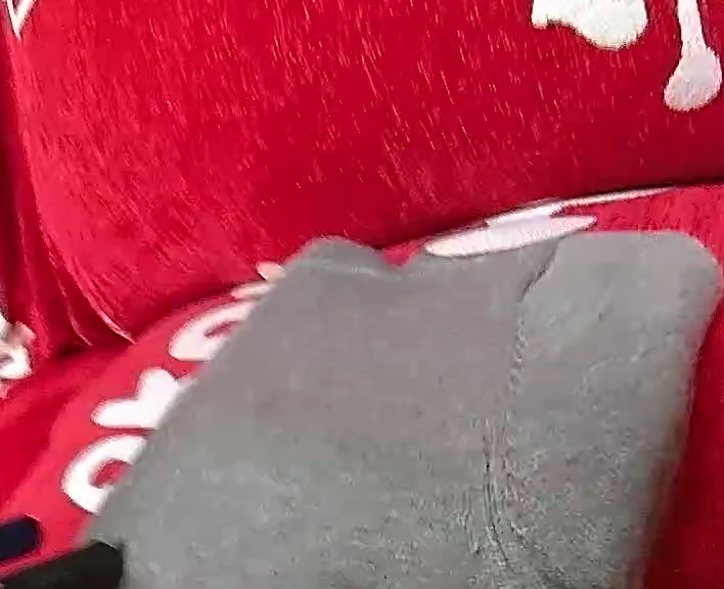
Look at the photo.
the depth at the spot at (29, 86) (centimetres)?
about 46.0 centimeters
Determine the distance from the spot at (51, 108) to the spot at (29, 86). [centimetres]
about 4.2 centimeters
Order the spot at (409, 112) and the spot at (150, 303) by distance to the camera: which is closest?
the spot at (409, 112)
